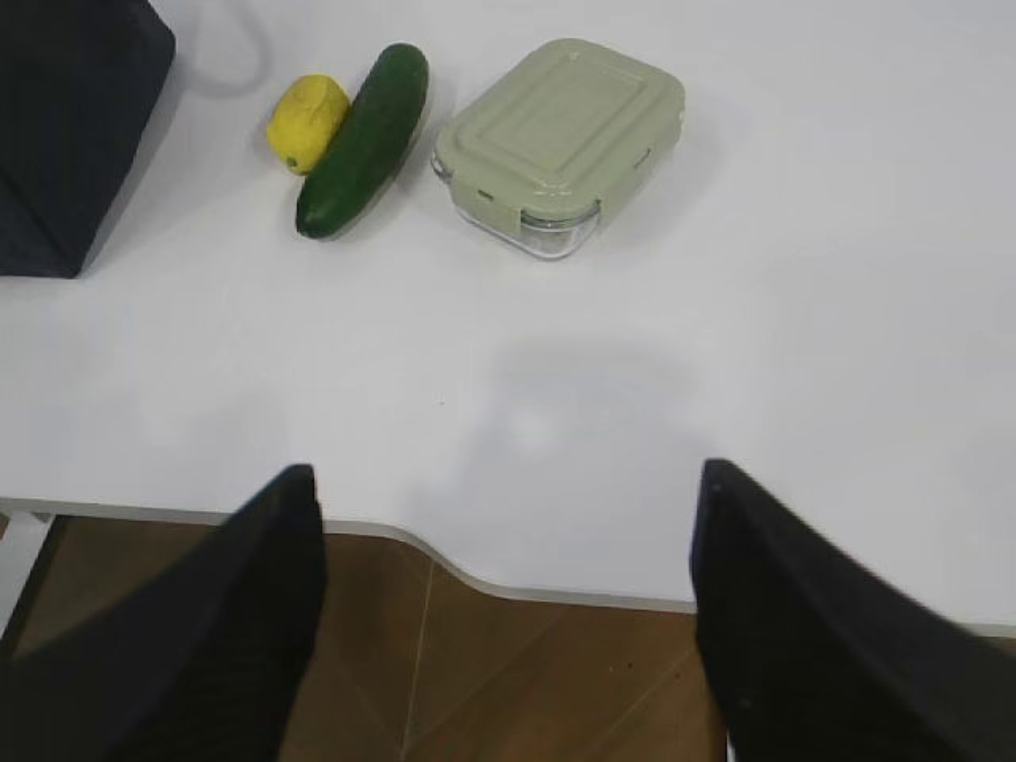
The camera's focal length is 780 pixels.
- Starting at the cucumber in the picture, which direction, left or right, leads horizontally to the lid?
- right
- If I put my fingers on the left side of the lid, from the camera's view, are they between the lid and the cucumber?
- yes
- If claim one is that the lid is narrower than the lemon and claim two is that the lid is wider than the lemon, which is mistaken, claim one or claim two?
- claim one
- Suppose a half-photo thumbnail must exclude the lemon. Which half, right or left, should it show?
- right
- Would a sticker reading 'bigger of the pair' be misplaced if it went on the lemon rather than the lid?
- yes
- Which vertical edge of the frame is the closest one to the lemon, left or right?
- left
